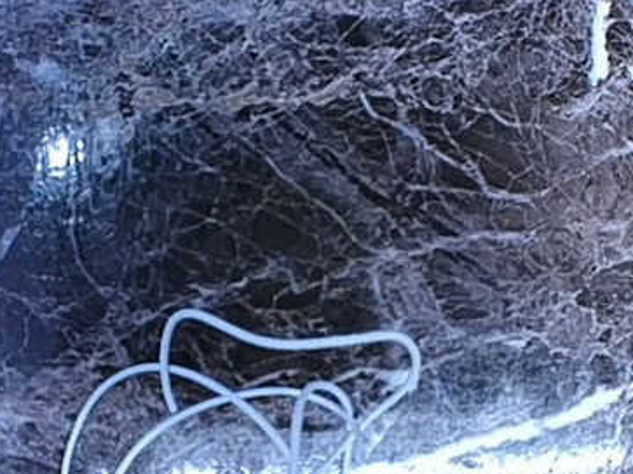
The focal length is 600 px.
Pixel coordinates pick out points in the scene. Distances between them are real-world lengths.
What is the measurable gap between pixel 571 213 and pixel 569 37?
0.048 meters

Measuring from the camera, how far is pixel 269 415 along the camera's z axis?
0.149 m

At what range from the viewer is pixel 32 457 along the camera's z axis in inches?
5.65

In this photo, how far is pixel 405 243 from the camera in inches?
5.87

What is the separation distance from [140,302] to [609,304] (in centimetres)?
12.8

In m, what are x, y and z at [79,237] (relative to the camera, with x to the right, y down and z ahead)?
(-0.059, 0.000, 0.141)

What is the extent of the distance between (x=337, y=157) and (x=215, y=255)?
0.038 metres

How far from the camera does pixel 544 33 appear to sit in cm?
14.9

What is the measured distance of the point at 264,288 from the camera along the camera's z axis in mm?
147

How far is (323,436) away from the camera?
150 millimetres

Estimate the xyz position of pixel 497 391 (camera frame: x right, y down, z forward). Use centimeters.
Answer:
(5.0, 4.1, 15.4)

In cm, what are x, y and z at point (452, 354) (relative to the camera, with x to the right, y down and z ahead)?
(3.6, 3.1, 15.2)

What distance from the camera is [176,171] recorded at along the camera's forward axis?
0.143 meters

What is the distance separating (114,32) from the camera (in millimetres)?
139

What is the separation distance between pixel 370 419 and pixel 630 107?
0.371 ft

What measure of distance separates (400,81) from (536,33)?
42 millimetres

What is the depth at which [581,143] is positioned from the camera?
0.499 ft
